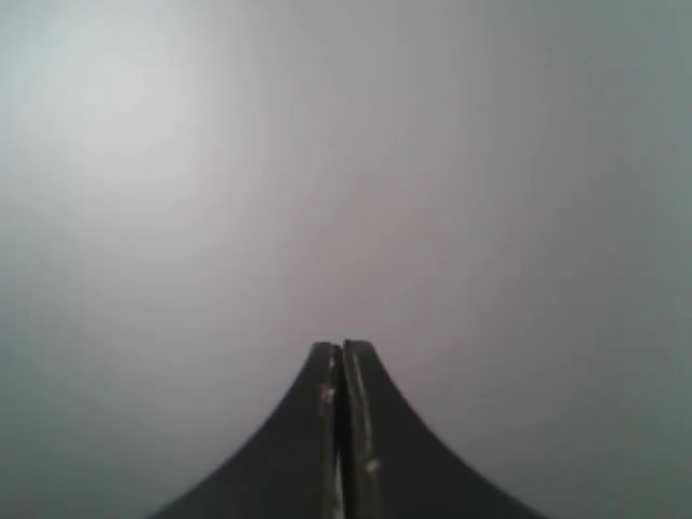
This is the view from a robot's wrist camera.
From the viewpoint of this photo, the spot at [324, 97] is 13 in away.
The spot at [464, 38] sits 13 in from the camera.
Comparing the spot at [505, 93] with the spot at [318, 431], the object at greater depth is the spot at [505, 93].
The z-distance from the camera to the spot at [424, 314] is 13 in.
